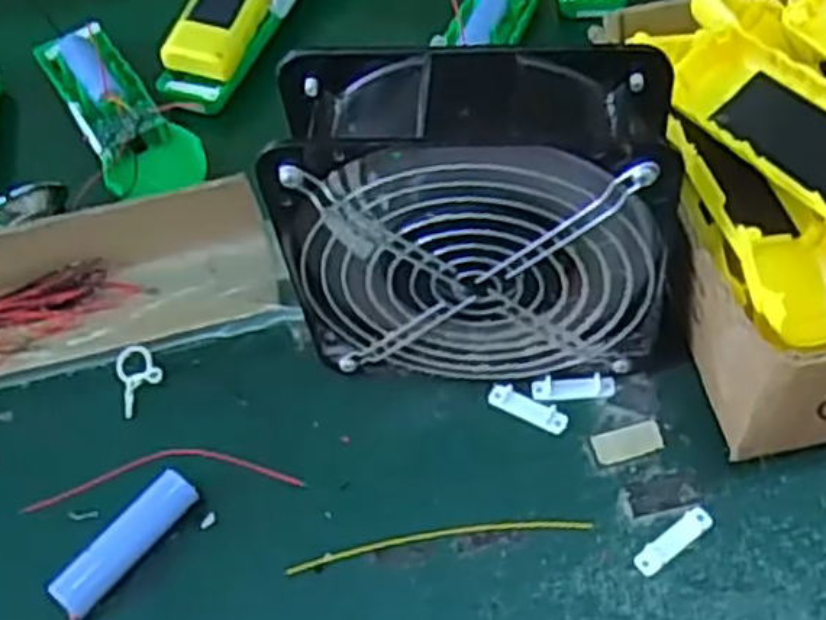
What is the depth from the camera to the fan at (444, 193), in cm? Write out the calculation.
Edges: (256, 179), (681, 179)
Actual size across the view ≈ 17.6 cm
Apparent size = 681 − 256 = 425 px
Focal length ≈ 970 px
Distance = focal length × actual size / apparent size = 970 × 17.6 / 425 = 40.2 cm
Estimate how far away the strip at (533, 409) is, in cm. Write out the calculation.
Edges: (490, 390), (567, 426)
Actual size across the view ≈ 3.8 cm
Apparent size = √((567 − 490)² + (426 − 390)²) = 85 px
Distance = focal length × actual size / apparent size = 970 × 3.8 / 85 = 43.4 cm
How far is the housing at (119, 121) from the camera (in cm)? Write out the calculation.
Edges: (80, 27), (169, 191)
Actual size across the view ≈ 10.7 cm
Apparent size = √((169 − 80)² + (191 − 27)²) = 187 px
Distance = focal length × actual size / apparent size = 970 × 10.7 / 187 = 55.5 cm
